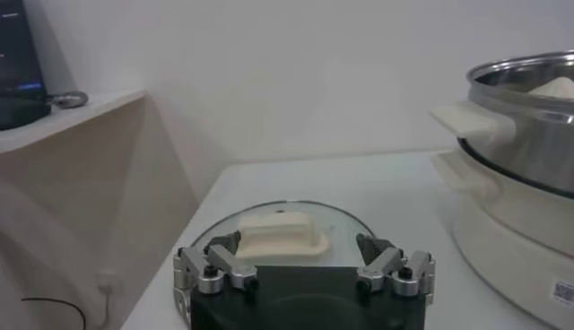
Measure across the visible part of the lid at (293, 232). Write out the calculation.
Actual span ≈ 26.5 cm
Opposite edges: (206, 231), (373, 234)
Span in the image = sqrt((373 - 206)^2 + (234 - 231)^2) = 167 px
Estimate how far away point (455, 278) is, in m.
0.337
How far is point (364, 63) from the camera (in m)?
0.606
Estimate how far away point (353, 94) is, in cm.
63.2
